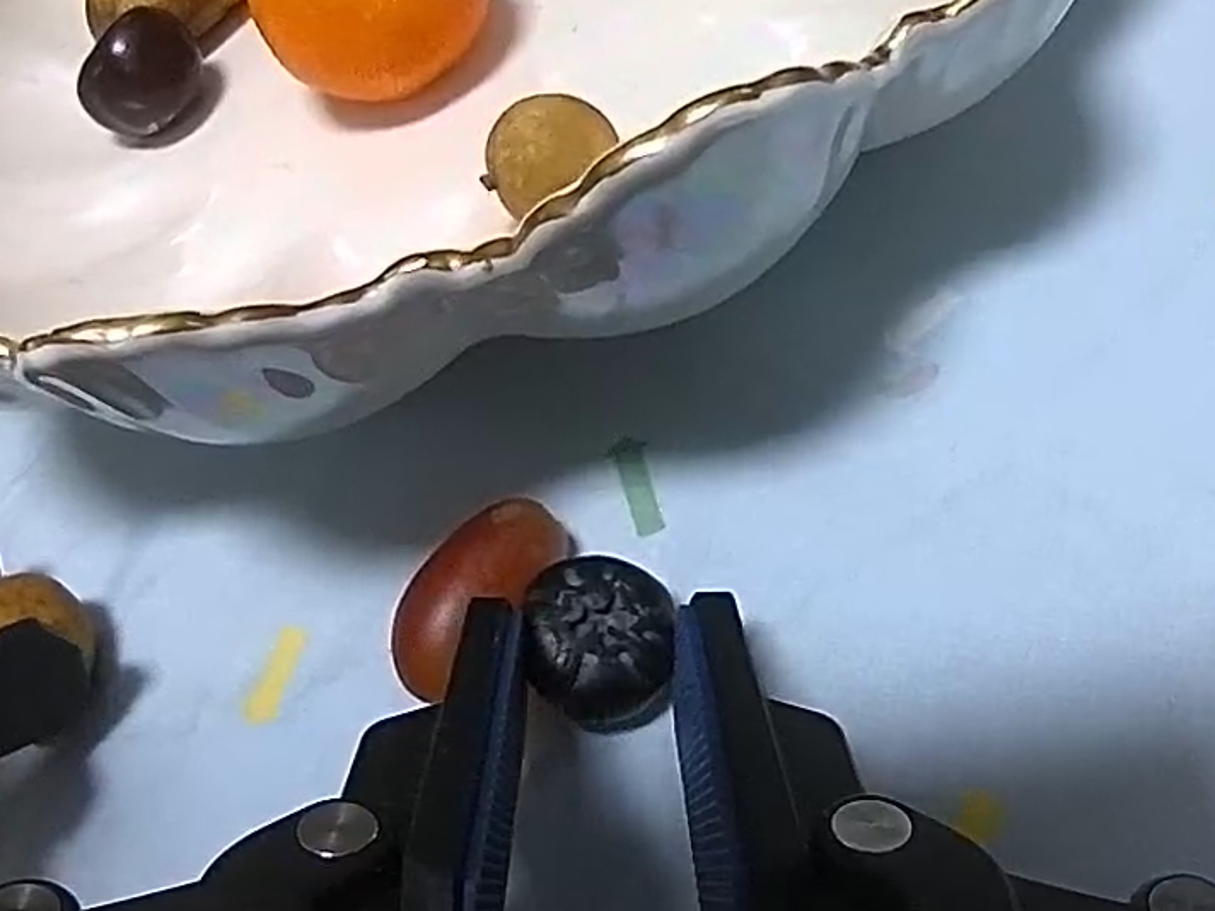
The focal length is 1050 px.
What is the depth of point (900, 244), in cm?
16.2
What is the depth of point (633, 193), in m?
0.093
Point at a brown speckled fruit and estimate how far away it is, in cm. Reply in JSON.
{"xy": [26, 596], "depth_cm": 14.1}
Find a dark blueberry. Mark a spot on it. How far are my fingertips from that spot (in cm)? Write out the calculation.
Where the fingertips would meet: at (604, 640), depth: about 12.9 cm
Dark blueberry: at (594, 620), depth: about 12.4 cm
Ahead = object depth - fingertip depth = 12.4 - 12.9 = -0.5 cm
Right of the fingertips: about -0.1 cm
Down from the fingertips: about -0.4 cm
Straight-line distance = sqrt(ahead^2 + right^2 + down^2) = sqrt((-0.5)^2 + (-0.1)^2 + (-0.4)^2) = 0.6 cm
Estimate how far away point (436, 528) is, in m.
0.154
